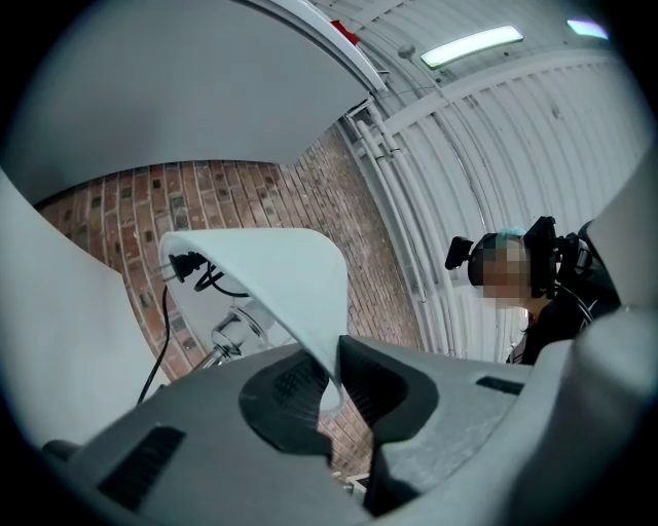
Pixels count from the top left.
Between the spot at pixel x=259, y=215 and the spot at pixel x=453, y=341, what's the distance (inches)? The Euclidean distance from the spot at pixel x=259, y=215 to the spot at pixel x=453, y=341 measures 86.9 inches.
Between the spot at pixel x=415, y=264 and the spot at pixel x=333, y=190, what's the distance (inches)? The Euclidean distance from the spot at pixel x=415, y=264 to the spot at pixel x=333, y=190 measures 42.5 inches.
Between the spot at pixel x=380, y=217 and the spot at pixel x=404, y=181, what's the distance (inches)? The Euclidean distance from the spot at pixel x=380, y=217 to the spot at pixel x=404, y=181 measures 20.2 inches.
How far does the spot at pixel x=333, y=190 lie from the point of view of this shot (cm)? The distance between the lens and the spot at pixel x=333, y=190 is 105.2 centimeters.
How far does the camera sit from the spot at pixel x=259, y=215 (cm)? Along the camera's viewing axis, the spot at pixel x=259, y=215 is 61.3 centimeters out.
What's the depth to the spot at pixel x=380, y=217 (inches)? The spot at pixel x=380, y=217 has a depth from the camera of 61.3 inches.
